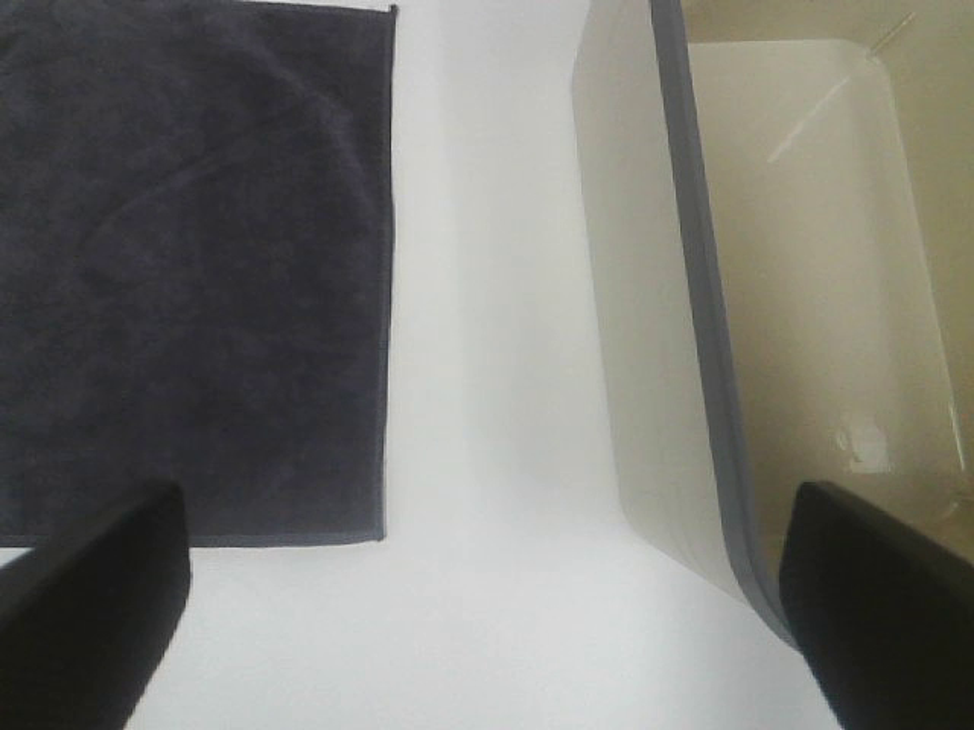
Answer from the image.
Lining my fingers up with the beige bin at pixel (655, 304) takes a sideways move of 7.9 cm right.
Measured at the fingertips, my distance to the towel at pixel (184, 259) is 39.1 cm.
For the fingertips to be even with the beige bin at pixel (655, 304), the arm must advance 21.7 cm.
